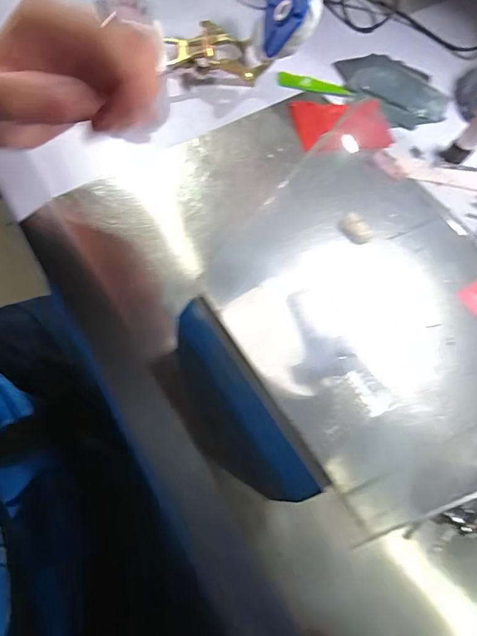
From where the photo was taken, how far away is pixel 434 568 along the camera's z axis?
0.260 meters

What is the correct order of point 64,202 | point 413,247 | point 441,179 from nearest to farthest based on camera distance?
point 64,202 < point 413,247 < point 441,179

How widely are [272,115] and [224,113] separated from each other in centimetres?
4.3

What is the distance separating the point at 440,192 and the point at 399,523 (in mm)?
249

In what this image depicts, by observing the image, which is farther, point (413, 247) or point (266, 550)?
point (413, 247)

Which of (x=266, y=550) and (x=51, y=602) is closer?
(x=266, y=550)

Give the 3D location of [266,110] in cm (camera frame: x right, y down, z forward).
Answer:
(2.5, -19.1, 36.1)

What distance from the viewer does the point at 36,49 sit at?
18.2 cm

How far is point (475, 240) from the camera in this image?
343 mm

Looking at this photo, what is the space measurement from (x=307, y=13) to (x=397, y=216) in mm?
180

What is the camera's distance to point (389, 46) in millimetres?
419

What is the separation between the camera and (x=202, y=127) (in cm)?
34.6

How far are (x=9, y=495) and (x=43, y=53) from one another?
322 millimetres

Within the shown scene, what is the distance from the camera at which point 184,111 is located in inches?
13.78

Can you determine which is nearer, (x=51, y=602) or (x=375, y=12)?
(x=51, y=602)

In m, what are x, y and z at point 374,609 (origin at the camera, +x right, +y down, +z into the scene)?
(0.066, 0.143, 0.250)

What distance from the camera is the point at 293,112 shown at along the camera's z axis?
35.5cm

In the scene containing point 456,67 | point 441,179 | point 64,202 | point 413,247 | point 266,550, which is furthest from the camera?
point 456,67

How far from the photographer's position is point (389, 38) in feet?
1.387

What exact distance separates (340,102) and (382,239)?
0.147 metres

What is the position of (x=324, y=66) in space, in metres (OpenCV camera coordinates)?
(0.084, -0.252, 0.393)

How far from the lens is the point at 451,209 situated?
354mm

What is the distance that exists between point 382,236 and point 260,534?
0.215 m
